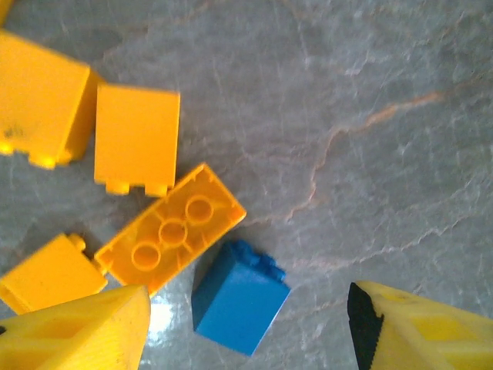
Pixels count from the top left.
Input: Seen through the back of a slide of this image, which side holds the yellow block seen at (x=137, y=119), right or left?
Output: right
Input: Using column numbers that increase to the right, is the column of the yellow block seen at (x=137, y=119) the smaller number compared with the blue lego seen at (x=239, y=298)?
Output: yes
